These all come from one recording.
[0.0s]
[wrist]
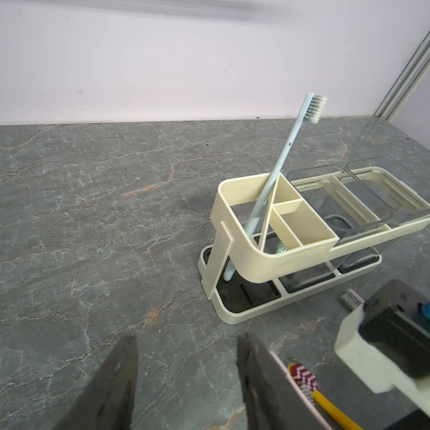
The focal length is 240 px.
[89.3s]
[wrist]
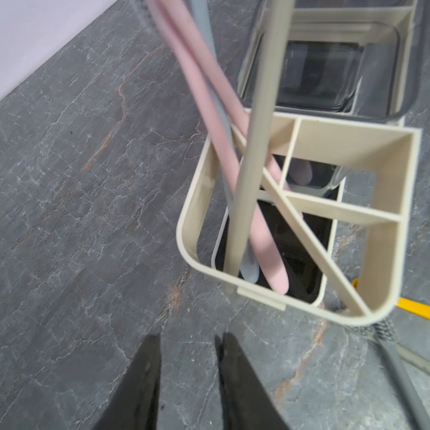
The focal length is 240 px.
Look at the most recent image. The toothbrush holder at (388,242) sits 0.086 m from the camera.
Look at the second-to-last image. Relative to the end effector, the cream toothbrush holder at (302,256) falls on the right.
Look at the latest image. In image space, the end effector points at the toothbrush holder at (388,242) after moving up.
